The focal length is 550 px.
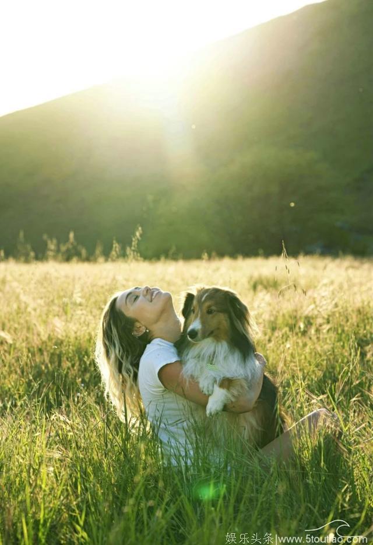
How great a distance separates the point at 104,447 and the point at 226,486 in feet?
2.13

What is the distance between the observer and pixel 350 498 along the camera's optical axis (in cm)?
263

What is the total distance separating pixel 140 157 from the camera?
61781mm

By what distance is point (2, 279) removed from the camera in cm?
1006

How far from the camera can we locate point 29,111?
216 feet

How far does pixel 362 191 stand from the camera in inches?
2365

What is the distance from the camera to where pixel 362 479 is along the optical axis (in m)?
2.73

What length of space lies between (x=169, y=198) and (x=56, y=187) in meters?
13.9

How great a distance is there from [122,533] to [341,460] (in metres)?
1.23

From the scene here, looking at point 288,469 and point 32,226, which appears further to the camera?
point 32,226

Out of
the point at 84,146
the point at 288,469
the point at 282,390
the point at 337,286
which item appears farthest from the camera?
the point at 84,146

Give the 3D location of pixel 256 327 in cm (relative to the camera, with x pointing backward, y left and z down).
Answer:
(-357, -45, 36)

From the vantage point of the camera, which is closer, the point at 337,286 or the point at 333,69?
the point at 337,286

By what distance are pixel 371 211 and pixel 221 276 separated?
51414mm

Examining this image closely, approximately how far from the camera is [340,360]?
4934 millimetres

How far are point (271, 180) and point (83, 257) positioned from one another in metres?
40.4

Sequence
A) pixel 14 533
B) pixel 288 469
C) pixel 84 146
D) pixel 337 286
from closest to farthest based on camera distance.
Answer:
1. pixel 14 533
2. pixel 288 469
3. pixel 337 286
4. pixel 84 146

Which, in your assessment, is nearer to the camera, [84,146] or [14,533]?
[14,533]

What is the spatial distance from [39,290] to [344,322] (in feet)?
13.9

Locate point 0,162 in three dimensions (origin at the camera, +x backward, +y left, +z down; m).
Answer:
(-62.53, 21.16, -12.52)

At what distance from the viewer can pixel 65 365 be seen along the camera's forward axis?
513 centimetres

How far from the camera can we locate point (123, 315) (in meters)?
3.88

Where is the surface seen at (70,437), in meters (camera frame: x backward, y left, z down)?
(-2.98, 0.63, 0.90)
